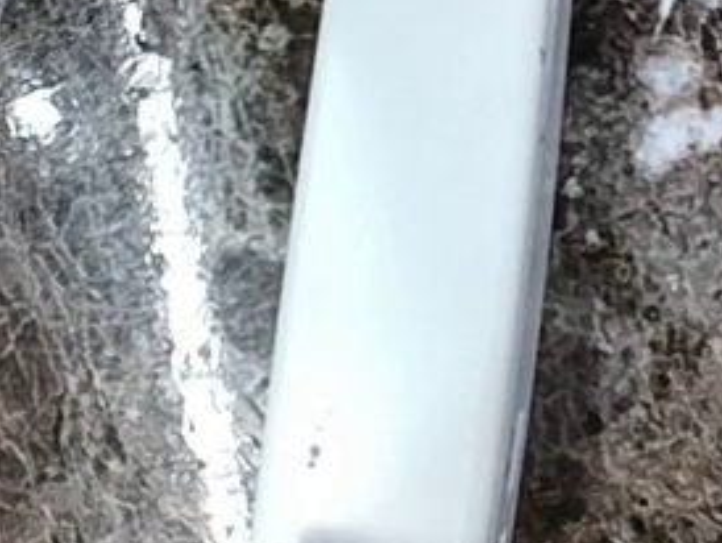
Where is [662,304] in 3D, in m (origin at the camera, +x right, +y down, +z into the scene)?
(0.042, 0.005, 0.121)

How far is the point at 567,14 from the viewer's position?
11.6 cm

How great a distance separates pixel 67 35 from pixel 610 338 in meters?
0.10

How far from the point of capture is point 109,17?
0.473ft

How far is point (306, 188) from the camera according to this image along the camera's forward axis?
10.6cm

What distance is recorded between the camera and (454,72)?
0.337 feet

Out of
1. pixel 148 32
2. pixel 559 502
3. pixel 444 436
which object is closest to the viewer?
pixel 444 436

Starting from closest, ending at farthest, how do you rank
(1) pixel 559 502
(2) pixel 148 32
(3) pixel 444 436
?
(3) pixel 444 436, (1) pixel 559 502, (2) pixel 148 32

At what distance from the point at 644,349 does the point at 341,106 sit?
54mm

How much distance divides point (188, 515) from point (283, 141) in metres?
0.06

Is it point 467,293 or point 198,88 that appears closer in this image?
point 467,293

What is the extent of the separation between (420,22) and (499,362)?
0.134ft

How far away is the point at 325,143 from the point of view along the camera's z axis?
106mm

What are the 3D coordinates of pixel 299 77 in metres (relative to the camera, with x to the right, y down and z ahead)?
(-0.010, -0.029, 0.136)

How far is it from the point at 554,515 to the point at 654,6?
0.07 m

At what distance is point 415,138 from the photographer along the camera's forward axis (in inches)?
4.06

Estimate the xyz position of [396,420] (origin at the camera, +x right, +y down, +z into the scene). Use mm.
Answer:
(4, 17, 101)

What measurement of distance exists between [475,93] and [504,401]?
0.04 m

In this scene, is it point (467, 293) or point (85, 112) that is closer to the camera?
point (467, 293)

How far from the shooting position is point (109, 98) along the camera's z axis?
142 millimetres

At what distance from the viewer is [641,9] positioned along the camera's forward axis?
125 mm

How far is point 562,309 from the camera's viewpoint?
12.4cm
